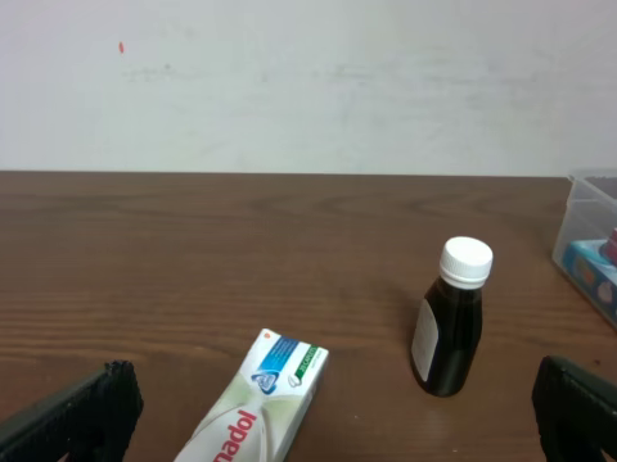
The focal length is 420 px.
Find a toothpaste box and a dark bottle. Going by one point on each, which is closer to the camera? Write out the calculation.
Toothpaste box: pixel (248, 427), depth ≈ 23.4 cm
Dark bottle: pixel (447, 327), depth ≈ 26.6 cm
Comparison: 23.4 < 26.6
Closer to the camera: toothpaste box
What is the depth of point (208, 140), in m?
0.59
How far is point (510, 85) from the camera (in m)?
0.57
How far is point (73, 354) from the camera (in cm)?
31.4
